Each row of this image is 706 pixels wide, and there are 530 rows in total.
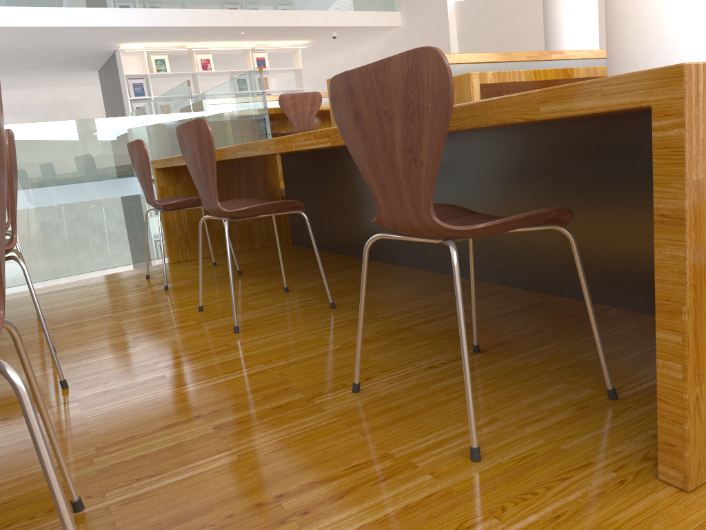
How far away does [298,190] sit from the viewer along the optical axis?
11.8 feet

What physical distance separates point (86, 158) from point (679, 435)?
3.22 metres

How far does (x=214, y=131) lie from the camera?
12.2 feet

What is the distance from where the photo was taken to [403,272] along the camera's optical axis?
8.63 ft

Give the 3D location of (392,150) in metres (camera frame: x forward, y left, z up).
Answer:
(1.11, -0.07, 0.21)

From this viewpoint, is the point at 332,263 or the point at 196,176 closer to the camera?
the point at 196,176

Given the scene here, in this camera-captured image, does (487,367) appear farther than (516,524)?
Yes

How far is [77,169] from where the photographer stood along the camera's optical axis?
130 inches

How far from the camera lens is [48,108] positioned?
472 inches

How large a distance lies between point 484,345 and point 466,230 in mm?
639

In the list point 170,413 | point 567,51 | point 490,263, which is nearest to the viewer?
point 170,413

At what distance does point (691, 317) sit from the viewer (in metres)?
0.85

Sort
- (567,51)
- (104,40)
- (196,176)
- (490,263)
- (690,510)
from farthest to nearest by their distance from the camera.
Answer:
1. (104,40)
2. (567,51)
3. (490,263)
4. (196,176)
5. (690,510)

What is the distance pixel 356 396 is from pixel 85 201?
254 cm

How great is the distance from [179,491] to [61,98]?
12.8 meters

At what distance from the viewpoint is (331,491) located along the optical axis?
1.01 metres

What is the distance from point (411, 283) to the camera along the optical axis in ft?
7.95

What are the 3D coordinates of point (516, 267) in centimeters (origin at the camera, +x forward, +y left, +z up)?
(214, -57, -1)

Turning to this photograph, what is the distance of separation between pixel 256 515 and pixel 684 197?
78 cm

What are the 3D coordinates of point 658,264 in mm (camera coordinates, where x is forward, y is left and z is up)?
(866, -432, 0)

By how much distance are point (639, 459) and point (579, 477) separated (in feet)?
0.38

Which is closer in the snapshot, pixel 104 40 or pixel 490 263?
pixel 490 263

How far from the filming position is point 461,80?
8.32 ft
